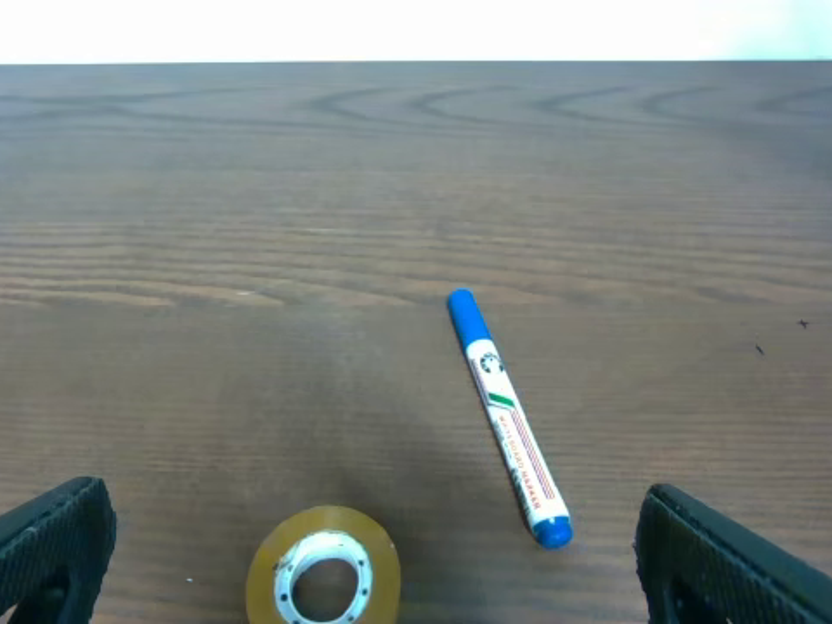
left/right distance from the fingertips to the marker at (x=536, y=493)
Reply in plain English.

The off-center distance of the marker from the gripper centerline is 6.9 cm right.

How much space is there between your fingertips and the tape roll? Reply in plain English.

The distance from the fingertips to the tape roll is 13.1 cm.

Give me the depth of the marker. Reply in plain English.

Along the camera's viewing axis, the marker is 23.0 cm out.

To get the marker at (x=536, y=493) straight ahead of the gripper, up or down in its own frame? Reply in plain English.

In the gripper's own frame, the vertical direction toward the marker at (x=536, y=493) is down.

